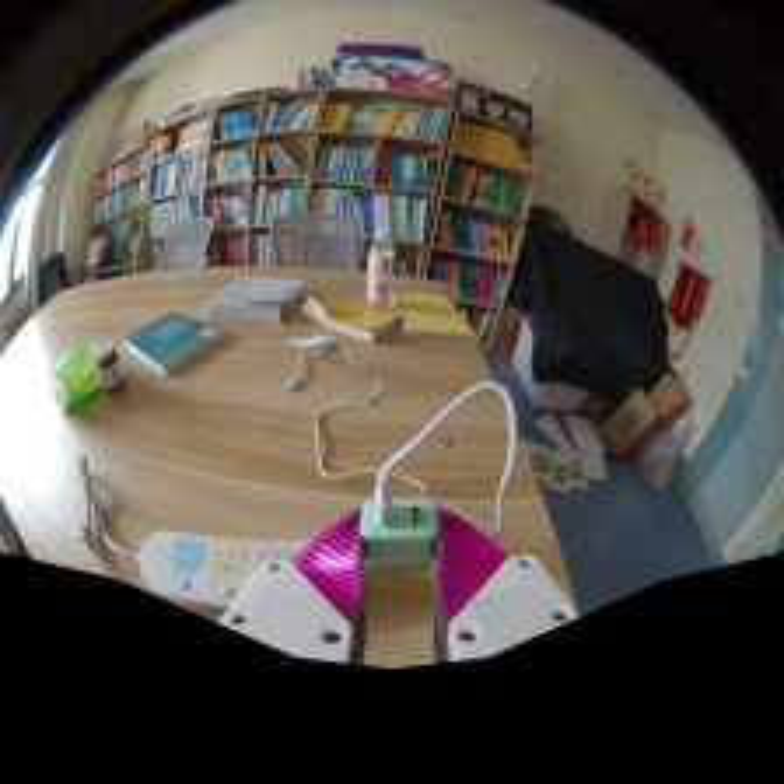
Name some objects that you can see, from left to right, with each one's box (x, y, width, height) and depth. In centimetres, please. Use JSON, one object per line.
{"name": "teal book", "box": [126, 312, 98, 62], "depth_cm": 51.9}
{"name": "white power strip", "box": [136, 532, 168, 77], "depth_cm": 20.1}
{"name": "gray chair", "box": [154, 217, 60, 53], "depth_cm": 158.7}
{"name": "gray chair", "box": [273, 214, 91, 56], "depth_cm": 139.8}
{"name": "yellow book", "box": [301, 294, 98, 49], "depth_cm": 70.3}
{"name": "wooden bookshelf", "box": [308, 88, 144, 188], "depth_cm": 139.3}
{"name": "yellow book", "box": [396, 290, 80, 50], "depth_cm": 78.0}
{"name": "wooden bookshelf", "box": [420, 108, 122, 242], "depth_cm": 145.6}
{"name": "cardboard box", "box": [602, 388, 56, 74], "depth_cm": 142.9}

